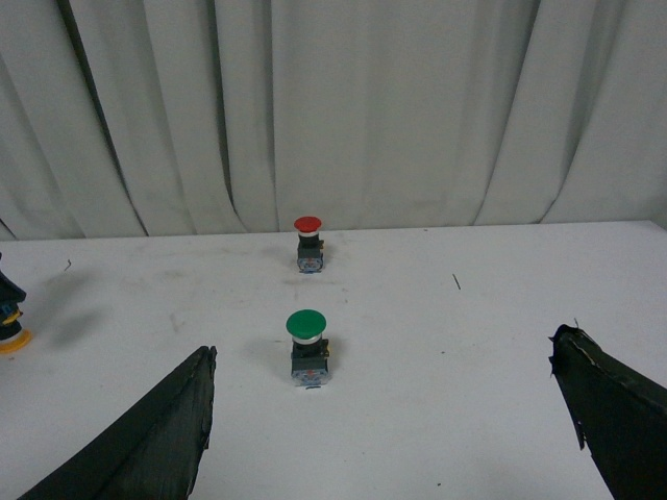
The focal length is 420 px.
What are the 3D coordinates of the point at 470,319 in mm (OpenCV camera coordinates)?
(167, 79, 508)

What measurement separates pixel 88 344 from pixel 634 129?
0.795 m

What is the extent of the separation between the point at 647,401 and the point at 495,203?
0.651 m

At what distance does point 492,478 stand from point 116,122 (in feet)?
2.050

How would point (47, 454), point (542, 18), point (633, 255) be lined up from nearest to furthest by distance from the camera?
point (47, 454)
point (542, 18)
point (633, 255)

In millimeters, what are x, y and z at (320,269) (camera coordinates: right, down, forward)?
(-20, 21, 608)

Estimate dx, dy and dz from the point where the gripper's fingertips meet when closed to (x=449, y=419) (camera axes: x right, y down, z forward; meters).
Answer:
(0.100, 0.131, 0.285)

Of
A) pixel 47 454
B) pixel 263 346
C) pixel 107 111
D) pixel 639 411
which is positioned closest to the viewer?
pixel 639 411

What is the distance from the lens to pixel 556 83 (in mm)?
559

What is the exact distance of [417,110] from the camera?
584mm

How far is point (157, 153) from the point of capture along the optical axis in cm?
62.2

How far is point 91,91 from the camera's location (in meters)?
0.582

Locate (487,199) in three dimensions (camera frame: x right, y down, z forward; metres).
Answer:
(0.248, -0.090, 0.673)

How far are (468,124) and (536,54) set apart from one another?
118 millimetres

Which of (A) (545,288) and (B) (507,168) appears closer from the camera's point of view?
(A) (545,288)

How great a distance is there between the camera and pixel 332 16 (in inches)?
20.23

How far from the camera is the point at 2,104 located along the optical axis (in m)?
0.585

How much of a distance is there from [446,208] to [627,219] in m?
0.324

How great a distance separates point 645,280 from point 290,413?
51.3 cm

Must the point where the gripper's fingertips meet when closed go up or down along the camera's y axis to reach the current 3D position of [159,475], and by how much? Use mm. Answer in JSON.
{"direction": "down", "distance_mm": 17}

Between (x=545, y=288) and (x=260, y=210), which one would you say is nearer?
(x=545, y=288)

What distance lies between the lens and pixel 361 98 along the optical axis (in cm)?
57.4

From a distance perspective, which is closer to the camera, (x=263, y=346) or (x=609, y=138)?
(x=263, y=346)

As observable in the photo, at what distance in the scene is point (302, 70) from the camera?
1.802 ft

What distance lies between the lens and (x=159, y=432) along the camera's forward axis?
0.073 m

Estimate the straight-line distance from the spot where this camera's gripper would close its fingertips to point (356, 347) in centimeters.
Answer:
38.1

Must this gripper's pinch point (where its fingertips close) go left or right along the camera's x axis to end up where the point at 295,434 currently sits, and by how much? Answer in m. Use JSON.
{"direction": "left", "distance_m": 0.043}
